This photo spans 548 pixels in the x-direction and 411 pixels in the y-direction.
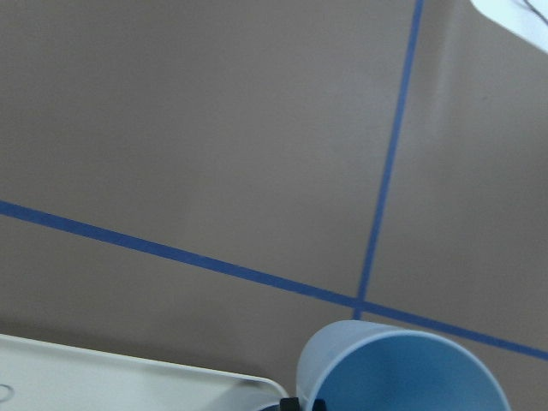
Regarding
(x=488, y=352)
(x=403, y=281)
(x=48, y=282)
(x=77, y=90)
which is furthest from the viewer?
(x=488, y=352)

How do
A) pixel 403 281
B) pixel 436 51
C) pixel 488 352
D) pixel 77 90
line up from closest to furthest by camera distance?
pixel 77 90
pixel 403 281
pixel 488 352
pixel 436 51

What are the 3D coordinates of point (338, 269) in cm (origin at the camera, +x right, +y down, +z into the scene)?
(6.3, 6.1, 39.3)

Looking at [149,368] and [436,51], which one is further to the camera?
[436,51]

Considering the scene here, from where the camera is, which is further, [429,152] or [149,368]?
[429,152]

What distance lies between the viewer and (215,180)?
361mm

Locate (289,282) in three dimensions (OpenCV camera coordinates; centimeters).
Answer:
(1.4, 7.0, 37.3)

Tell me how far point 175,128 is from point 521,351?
0.461 metres

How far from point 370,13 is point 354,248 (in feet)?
0.885

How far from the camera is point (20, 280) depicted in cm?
29.6

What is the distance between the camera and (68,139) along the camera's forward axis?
0.323m

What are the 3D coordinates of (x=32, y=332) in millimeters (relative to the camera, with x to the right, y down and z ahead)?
(-179, 92, 293)

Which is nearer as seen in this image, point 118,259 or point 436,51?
point 118,259

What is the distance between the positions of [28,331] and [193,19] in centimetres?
30.1

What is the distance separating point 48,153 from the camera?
1.036 feet

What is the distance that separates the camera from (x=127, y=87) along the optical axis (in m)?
0.345

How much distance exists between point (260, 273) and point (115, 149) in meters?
0.166

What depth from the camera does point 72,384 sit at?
0.294 metres

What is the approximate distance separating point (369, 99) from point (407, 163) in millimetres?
82

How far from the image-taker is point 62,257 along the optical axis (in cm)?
30.9

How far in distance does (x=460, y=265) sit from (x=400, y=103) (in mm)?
196

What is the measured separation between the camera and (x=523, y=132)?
1.697ft

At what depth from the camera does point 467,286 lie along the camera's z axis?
44.8 centimetres
